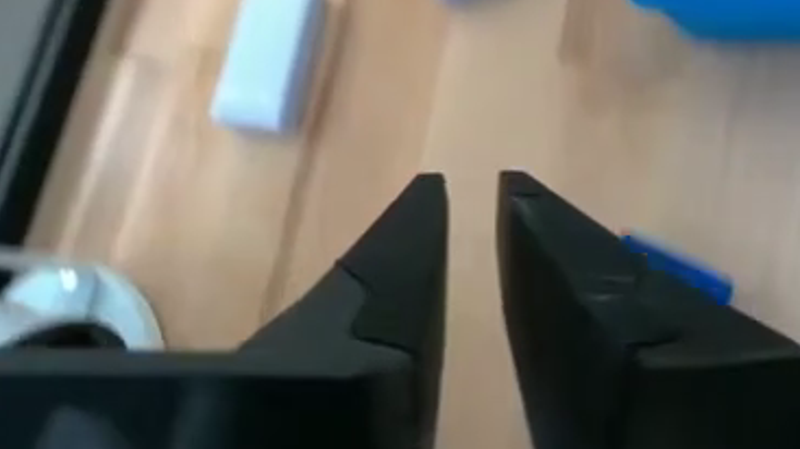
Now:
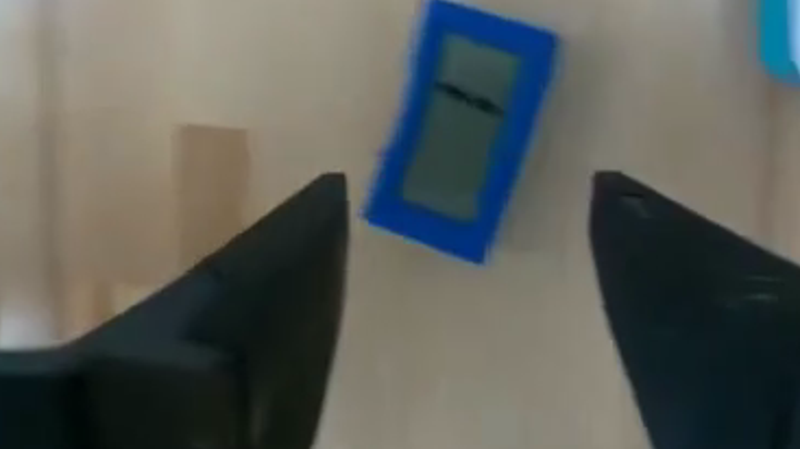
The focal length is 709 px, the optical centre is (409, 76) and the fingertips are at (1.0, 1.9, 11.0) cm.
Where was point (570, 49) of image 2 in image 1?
[741, 296]
